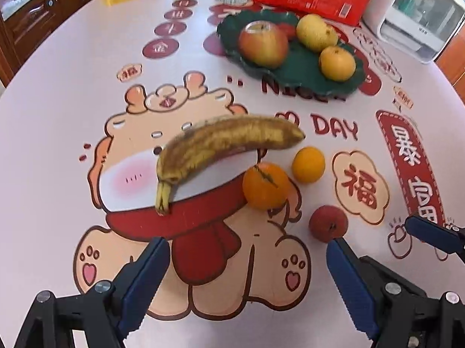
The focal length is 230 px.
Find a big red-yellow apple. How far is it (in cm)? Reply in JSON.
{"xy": [264, 43], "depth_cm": 24.0}
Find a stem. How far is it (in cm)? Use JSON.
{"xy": [265, 176], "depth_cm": 17.8}
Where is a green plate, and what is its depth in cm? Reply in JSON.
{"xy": [286, 73], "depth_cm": 28.9}
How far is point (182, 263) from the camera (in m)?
0.172
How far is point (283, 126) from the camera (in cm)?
21.2
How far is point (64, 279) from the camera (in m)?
0.142
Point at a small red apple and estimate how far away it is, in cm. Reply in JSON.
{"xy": [328, 225], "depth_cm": 17.8}
